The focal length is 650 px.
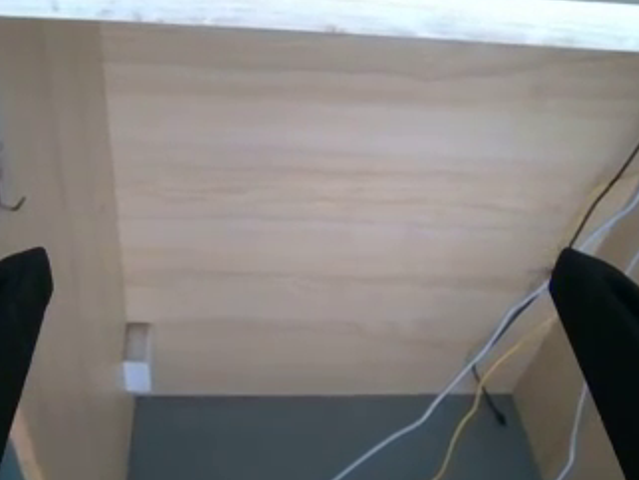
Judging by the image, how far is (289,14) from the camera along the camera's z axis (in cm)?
23.1

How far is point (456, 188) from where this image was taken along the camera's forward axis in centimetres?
94.2

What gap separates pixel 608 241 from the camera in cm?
103.6

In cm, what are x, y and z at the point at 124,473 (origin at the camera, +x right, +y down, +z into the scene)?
(-29.8, 35.9, 98.2)

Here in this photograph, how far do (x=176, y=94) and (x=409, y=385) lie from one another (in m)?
0.717

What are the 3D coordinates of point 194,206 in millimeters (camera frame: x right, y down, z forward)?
(-165, -42, 882)

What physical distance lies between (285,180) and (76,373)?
0.397 meters

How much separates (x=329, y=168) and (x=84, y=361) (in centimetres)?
40.9

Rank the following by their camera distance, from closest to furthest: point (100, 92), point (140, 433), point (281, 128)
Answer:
point (100, 92) < point (281, 128) < point (140, 433)

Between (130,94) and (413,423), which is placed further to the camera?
(413,423)

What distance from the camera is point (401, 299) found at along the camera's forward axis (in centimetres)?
107.5

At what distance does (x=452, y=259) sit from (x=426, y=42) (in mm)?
359

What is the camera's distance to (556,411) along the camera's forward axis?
1.143 m

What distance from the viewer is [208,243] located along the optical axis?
3.049ft

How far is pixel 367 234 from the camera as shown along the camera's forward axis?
96.8cm

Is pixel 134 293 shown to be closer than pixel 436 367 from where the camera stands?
Yes

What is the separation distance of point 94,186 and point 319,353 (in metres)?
0.578

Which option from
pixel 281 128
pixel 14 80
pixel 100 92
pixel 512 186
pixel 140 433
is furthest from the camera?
pixel 140 433

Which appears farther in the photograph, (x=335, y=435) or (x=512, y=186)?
(x=335, y=435)

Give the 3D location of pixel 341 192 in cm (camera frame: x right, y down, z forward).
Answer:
(2.9, -6.0, 91.2)

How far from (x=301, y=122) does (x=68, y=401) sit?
17.19 inches

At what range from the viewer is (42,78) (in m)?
0.448

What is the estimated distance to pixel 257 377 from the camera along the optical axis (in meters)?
1.151
